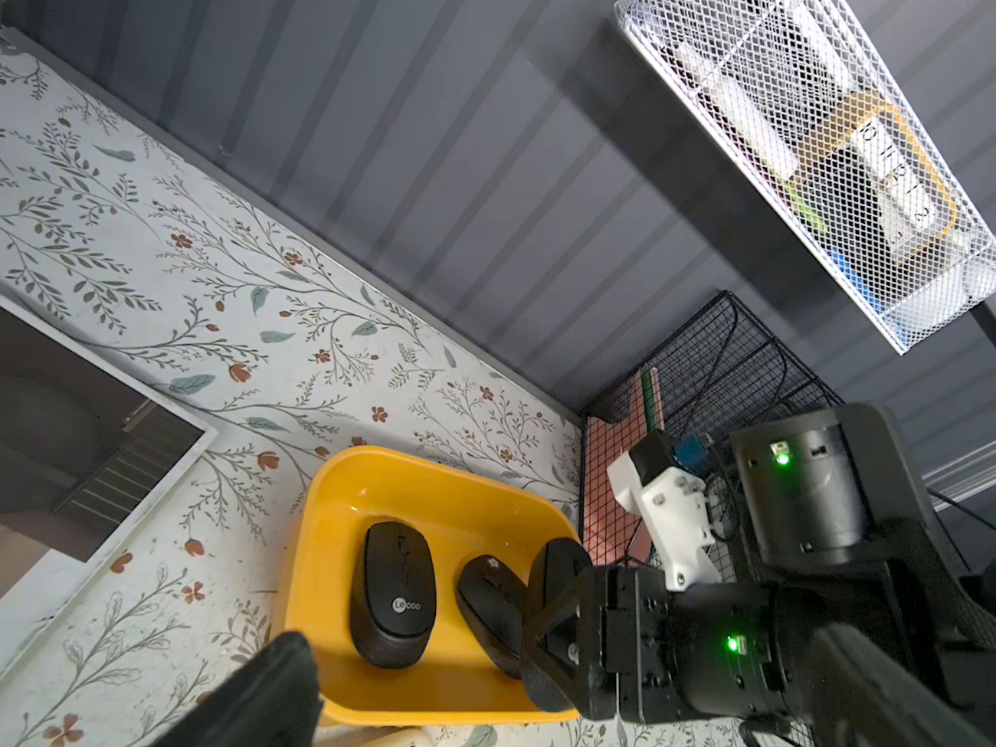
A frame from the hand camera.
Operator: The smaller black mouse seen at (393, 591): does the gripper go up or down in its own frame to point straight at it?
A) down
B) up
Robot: A)
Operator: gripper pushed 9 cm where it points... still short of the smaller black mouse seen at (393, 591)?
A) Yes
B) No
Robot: A)
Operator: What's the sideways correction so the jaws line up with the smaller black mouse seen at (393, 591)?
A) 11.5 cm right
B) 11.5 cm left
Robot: B)
